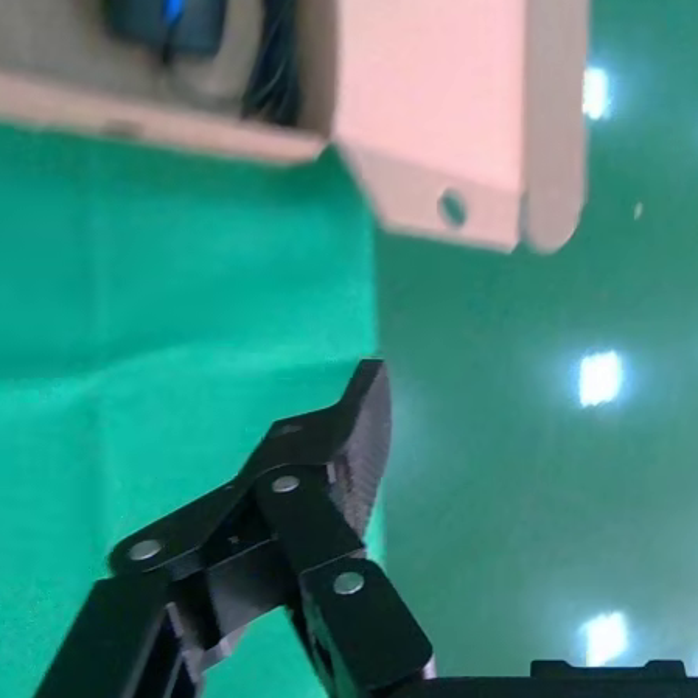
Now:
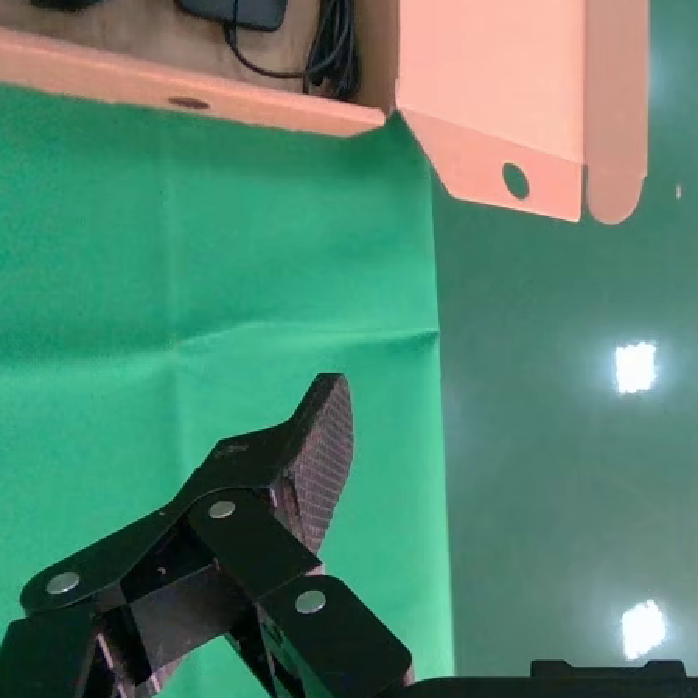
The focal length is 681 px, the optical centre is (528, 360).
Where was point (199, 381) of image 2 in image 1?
[130, 405]
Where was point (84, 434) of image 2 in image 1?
[9, 458]
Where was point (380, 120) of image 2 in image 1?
[319, 147]
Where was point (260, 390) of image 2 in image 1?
[191, 414]
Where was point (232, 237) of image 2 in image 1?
[167, 261]
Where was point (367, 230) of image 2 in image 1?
[308, 253]
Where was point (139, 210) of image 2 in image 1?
[69, 235]
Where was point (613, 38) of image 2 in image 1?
[566, 61]
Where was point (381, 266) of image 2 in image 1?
[322, 289]
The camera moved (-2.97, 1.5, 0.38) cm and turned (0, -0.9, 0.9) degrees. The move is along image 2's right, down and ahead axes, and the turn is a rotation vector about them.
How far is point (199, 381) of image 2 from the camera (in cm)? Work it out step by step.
Match in image 1: (130, 405)
Lens distortion: small
Corrected for the turn = (130, 405) rotated by (0, 0.9, -0.9) degrees = (145, 411)
Shift in x = 145 − 199 = -54 px
Pixels from centre = 145 − 528 = -383 px
Depth = (focal length × move right − pixels from centre × move ahead) / shift = (681 × (-2.97) − (-383) × 0.38) / (-54) = (-2022.57 − (-145.54)) / (-54) = -1877.03 / (-54) = 34.8 cm
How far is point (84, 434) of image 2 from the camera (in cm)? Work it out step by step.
Match in image 1: (9, 458)
Lens distortion: too large to triangulate
Estimated depth ≈ 31.3 cm
